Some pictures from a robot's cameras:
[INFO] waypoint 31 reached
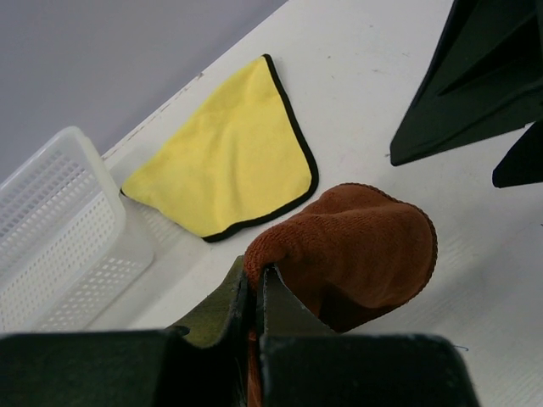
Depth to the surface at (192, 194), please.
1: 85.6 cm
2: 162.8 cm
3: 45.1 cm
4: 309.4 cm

3

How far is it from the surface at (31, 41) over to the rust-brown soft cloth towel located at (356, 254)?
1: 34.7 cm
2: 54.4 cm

2

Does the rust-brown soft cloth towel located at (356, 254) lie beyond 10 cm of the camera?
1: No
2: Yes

2

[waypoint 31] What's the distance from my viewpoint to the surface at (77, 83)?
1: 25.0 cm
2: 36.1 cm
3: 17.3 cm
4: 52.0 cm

4

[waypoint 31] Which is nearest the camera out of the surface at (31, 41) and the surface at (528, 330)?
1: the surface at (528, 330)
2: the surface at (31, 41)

1

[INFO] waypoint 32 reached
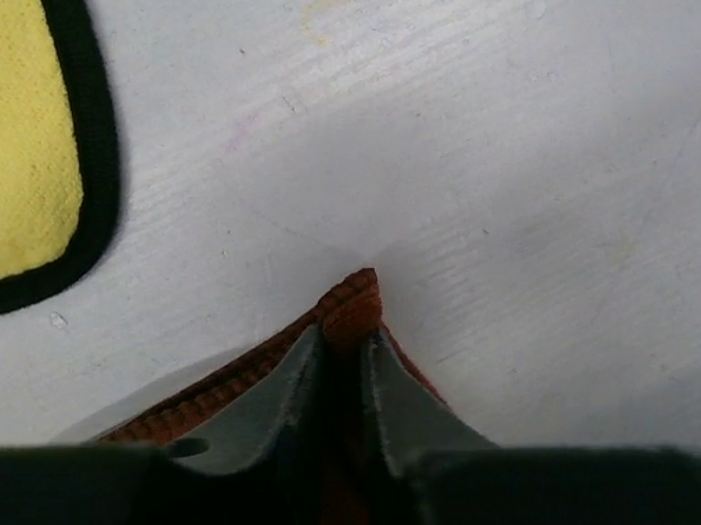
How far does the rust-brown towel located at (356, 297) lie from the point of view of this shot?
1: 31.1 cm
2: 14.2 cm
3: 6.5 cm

2

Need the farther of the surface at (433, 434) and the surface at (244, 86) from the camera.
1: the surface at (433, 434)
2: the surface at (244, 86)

2

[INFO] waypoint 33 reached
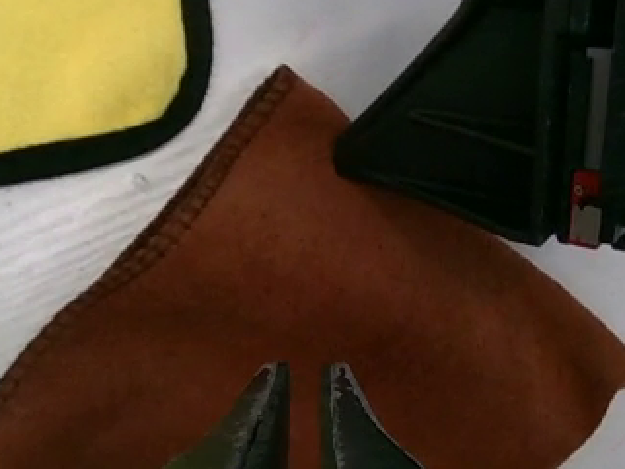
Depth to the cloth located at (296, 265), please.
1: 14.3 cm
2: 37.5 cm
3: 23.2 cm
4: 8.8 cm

3

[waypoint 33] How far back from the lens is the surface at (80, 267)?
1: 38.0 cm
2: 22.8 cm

2

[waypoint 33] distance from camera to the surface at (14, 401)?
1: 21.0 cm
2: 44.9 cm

1

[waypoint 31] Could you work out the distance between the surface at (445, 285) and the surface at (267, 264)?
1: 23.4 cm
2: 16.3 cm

1

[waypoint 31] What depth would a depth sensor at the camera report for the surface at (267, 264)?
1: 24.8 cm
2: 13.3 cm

2

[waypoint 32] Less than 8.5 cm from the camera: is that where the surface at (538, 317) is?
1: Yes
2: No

2

